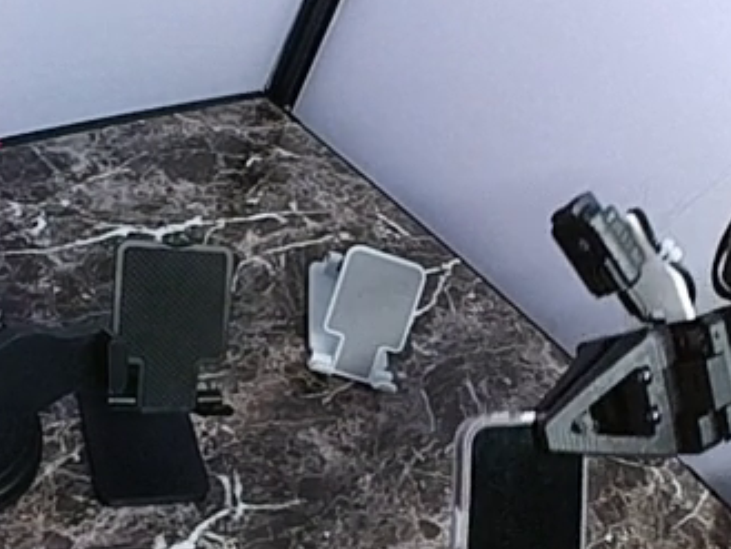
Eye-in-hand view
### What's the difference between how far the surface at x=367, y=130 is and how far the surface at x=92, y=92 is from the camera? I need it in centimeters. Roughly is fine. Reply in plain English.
Roughly 20 cm farther from the camera.

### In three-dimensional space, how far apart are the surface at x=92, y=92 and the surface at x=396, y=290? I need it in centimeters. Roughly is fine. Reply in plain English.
Around 36 cm, point to point.

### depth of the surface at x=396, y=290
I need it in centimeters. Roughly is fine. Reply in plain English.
56 cm from the camera.

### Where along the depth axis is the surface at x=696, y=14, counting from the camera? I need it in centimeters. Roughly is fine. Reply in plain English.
64 cm from the camera.

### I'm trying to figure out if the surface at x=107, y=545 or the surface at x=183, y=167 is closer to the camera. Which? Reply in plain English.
Should be the surface at x=107, y=545.

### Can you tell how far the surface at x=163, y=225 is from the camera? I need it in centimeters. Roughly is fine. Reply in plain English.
Looks like 61 cm.

